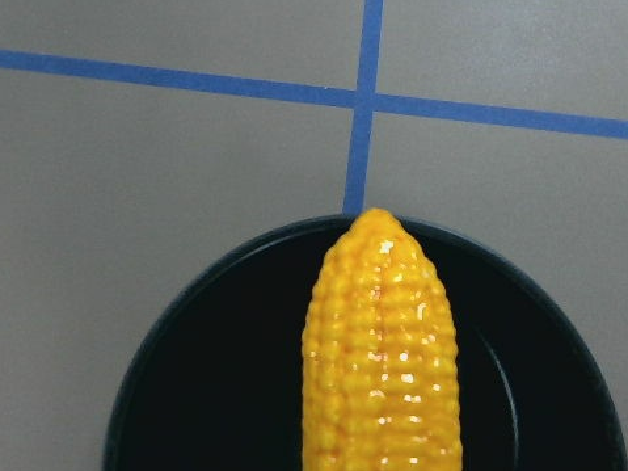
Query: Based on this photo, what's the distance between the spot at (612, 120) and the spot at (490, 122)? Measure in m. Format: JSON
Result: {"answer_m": 0.064}
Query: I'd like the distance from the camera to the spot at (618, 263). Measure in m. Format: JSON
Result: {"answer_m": 0.300}
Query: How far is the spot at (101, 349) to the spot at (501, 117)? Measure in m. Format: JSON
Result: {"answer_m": 0.231}
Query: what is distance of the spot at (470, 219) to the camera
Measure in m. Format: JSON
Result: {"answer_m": 0.303}
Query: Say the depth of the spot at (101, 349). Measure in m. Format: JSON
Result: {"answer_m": 0.295}
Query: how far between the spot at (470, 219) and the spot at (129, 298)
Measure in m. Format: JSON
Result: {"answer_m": 0.173}
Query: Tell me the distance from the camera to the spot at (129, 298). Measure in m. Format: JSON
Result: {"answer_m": 0.299}
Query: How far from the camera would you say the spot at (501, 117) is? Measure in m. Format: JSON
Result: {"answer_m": 0.311}
